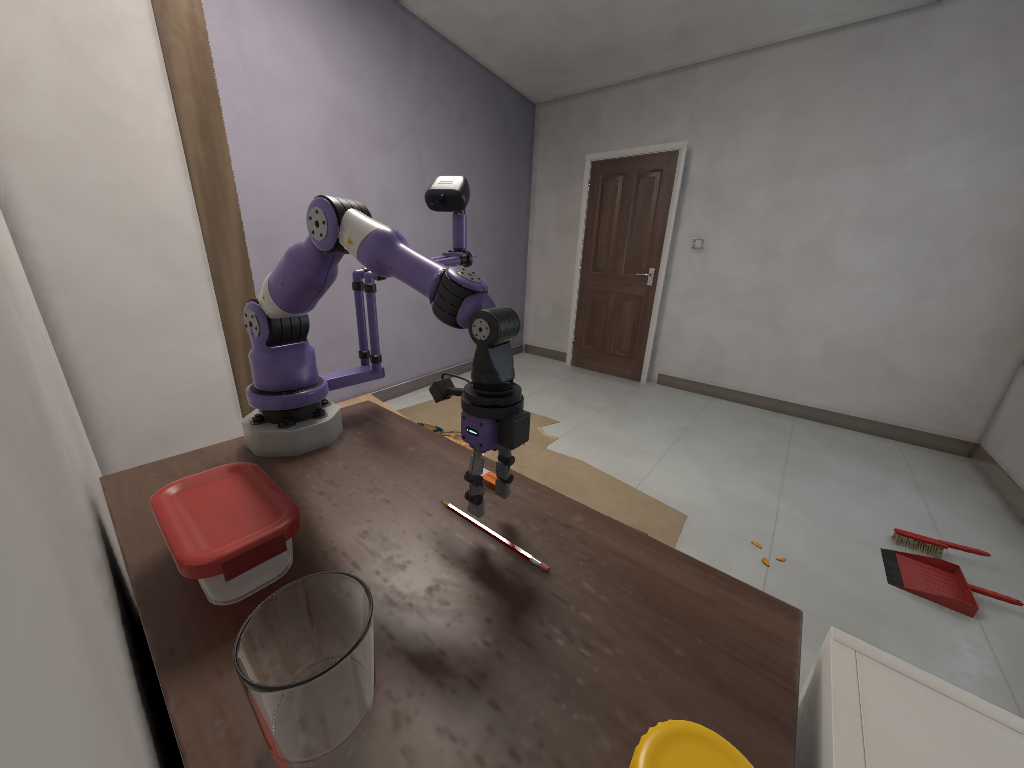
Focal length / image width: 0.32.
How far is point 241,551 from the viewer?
325mm

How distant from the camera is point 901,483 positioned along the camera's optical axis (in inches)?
81.71

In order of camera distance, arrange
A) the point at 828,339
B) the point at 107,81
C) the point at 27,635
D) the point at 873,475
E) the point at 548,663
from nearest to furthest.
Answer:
the point at 27,635
the point at 548,663
the point at 107,81
the point at 873,475
the point at 828,339

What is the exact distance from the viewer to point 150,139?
1104mm

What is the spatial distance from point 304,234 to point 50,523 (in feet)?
7.705

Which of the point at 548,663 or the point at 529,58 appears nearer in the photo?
the point at 548,663

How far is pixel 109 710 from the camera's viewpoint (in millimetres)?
174

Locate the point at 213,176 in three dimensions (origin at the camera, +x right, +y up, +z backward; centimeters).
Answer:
(-102.8, 71.4, -125.5)

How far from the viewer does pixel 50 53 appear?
93.7 centimetres

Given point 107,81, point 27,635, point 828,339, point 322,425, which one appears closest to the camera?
point 27,635

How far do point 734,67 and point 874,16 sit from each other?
74.3 centimetres

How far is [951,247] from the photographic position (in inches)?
88.62

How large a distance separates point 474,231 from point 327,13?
1.638 m

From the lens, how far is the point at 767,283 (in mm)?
2865

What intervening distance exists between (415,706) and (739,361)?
350.3cm

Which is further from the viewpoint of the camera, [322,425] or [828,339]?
[828,339]

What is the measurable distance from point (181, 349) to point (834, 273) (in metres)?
3.773

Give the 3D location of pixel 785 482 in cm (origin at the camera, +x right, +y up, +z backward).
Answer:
(152.5, -54.9, -203.3)

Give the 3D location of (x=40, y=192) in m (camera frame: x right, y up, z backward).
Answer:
(-1.261, 0.512, -0.975)

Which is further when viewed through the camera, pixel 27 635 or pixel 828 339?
pixel 828 339

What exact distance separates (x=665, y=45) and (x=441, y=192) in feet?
10.015

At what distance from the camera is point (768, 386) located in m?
3.019

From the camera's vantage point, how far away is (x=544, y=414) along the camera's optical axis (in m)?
2.774
